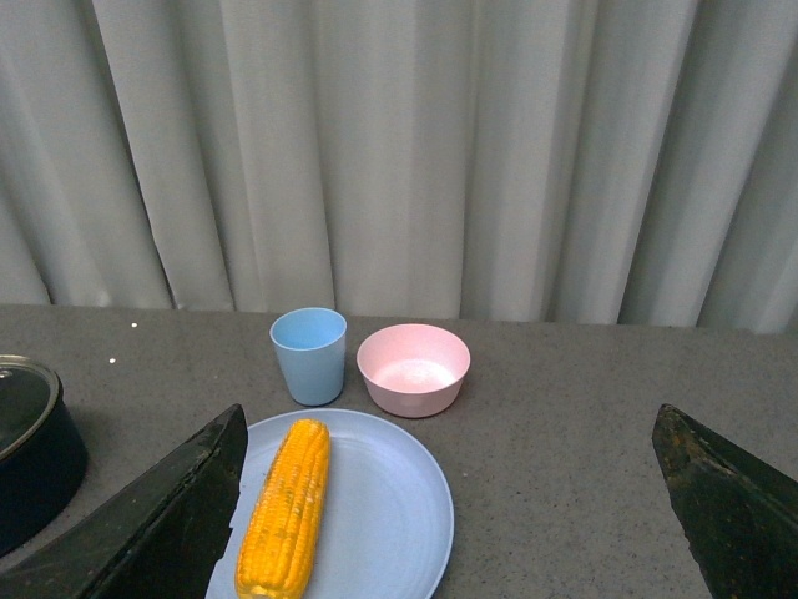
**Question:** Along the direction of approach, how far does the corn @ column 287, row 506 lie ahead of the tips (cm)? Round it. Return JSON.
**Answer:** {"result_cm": 16}

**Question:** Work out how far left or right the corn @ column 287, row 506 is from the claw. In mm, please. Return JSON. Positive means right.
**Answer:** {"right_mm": -91}

